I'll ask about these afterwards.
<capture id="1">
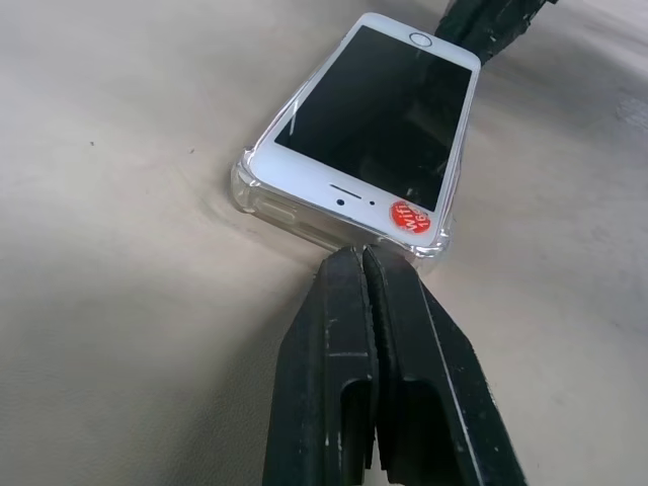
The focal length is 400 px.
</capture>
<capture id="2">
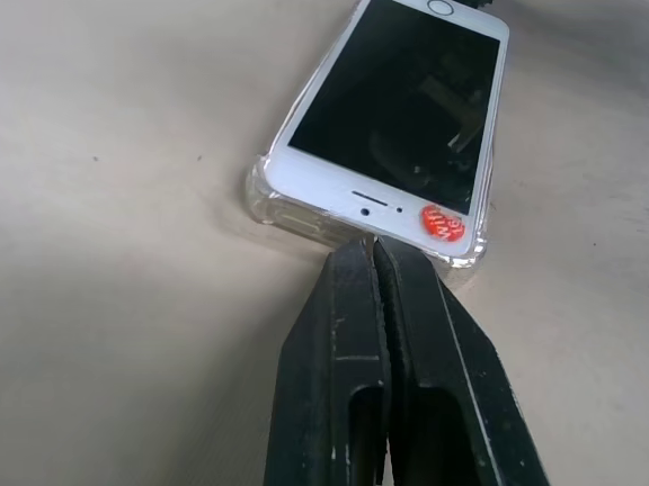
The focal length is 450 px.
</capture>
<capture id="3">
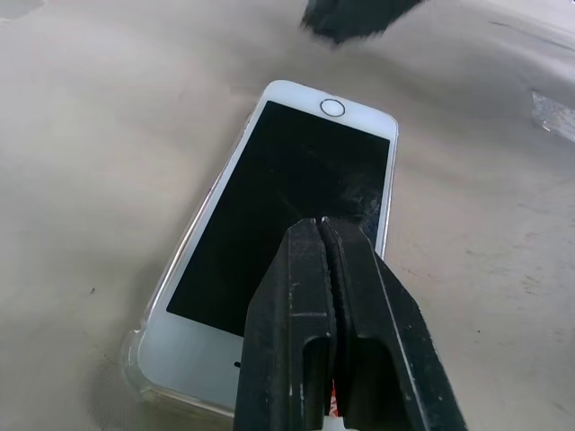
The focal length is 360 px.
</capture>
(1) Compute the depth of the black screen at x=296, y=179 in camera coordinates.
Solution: Around 0.122 meters.
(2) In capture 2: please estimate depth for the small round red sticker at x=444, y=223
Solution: Around 0.110 meters.
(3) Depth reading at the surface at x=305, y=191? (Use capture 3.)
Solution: Around 0.120 meters.
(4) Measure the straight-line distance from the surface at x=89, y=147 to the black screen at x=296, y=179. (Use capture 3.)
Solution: Around 0.072 meters.
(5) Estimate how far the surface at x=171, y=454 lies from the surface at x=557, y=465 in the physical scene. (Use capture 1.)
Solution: Around 0.085 meters.
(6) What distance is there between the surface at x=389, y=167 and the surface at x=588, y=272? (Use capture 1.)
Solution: Around 0.077 meters.
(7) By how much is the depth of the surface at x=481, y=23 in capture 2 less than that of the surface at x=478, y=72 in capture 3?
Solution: 0.042 meters.
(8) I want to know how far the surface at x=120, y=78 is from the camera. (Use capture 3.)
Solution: Around 0.142 meters.
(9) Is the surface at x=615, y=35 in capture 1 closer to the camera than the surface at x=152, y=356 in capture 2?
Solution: No.
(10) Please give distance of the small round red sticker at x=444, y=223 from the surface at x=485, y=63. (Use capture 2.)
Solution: Around 0.076 meters.
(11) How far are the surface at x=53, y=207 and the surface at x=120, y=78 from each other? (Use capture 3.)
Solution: Around 0.065 meters.
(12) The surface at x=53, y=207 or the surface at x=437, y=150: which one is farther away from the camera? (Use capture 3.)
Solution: The surface at x=437, y=150.
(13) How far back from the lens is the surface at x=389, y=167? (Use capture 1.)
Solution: Around 0.121 meters.
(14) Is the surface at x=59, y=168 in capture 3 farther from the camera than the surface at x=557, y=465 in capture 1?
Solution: Yes.
